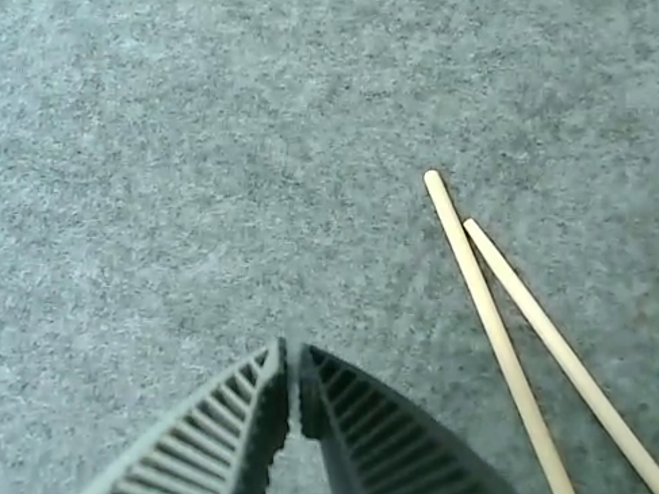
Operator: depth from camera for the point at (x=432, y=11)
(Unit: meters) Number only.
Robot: 0.25
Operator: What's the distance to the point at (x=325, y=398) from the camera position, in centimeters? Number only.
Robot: 12
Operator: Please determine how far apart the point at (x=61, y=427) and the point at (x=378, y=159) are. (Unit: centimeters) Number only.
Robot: 14
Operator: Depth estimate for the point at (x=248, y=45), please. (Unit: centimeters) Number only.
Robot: 25
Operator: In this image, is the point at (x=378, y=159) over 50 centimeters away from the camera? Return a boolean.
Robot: False
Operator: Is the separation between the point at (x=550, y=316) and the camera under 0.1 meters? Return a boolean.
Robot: False
